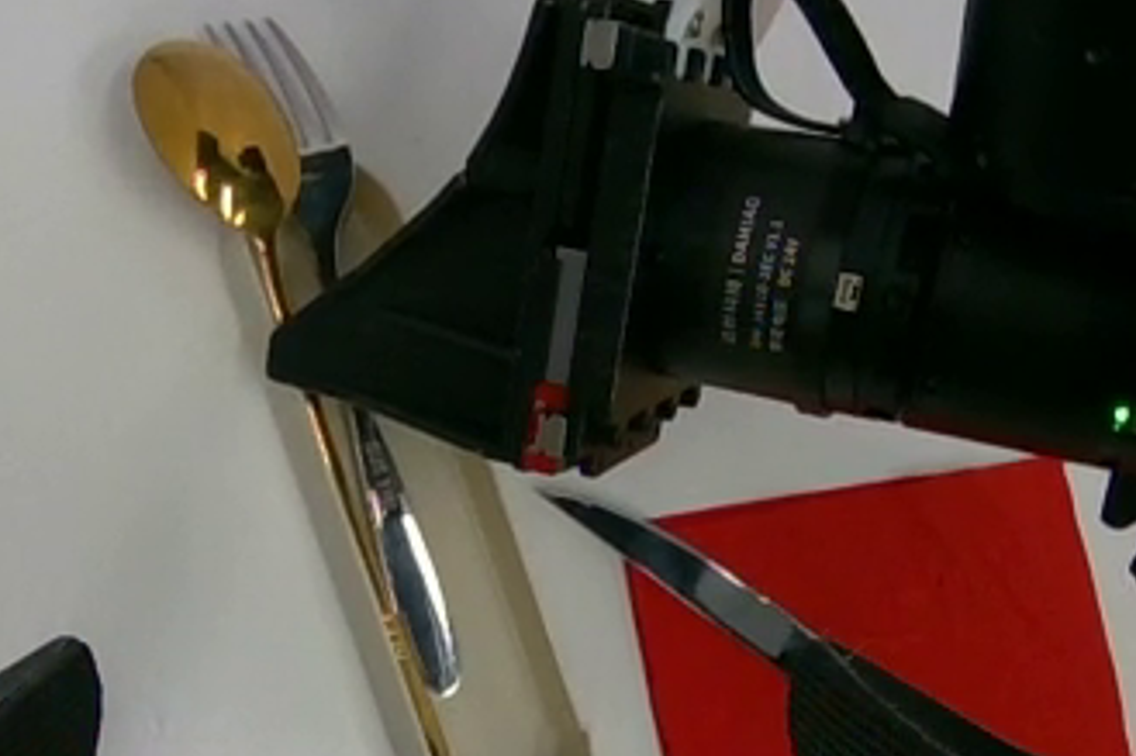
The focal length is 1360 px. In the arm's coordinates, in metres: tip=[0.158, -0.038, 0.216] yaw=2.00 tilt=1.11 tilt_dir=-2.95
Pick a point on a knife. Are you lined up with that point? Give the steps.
Knife: pixel (654, 550)
Where the gripper would land, going straight down: (82, 738)
Offset right in the picture ≈ 0.164 m
Offset up in the picture ≈ 0.057 m
Picture right, in the arm's axes = (cos(yaw), sin(yaw)) = (cos(2.00), sin(2.00)) = (-0.416, 0.909)
Picture up, in the arm's axes = (-sin(yaw), cos(yaw)) = (-0.909, -0.416)
Move = offset right × picture right + offset up × picture up = 0.164 × (-0.416, 0.909) + 0.057 × (-0.909, -0.416) = (-0.120, 0.125) m
New position = tip + move = (0.158, -0.038) + (-0.120, 0.125) = (0.038, 0.087) m
Distance to move = √((-0.120)² + 0.125²) = 0.173 m
Lined up (within 0.02 m)? 0.173 ≥ 0.02, so no
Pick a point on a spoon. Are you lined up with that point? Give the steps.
Spoon: pixel (215, 129)
Where the gripper would land, going straight down: (82, 738)
Offset right in the picture ≈ 0.022 m
Offset up in the picture ≈ 0.154 m
Picture right, in the arm's axes = (cos(yaw), sin(yaw)) = (cos(2.00), sin(2.00)) = (-0.416, 0.909)
Picture up, in the arm's axes = (-sin(yaw), cos(yaw)) = (-0.909, -0.416)
Move = offset right × picture right + offset up × picture up = 0.022 × (-0.416, 0.909) + 0.154 × (-0.909, -0.416) = (-0.149, -0.044) m
New position = tip + move = (0.158, -0.038) + (-0.149, -0.044) = (0.009, -0.082) m
Distance to move = √((-0.149)² + (-0.044)²) = 0.155 m
Lined up (within 0.02 m)? 0.155 ≥ 0.02, so no
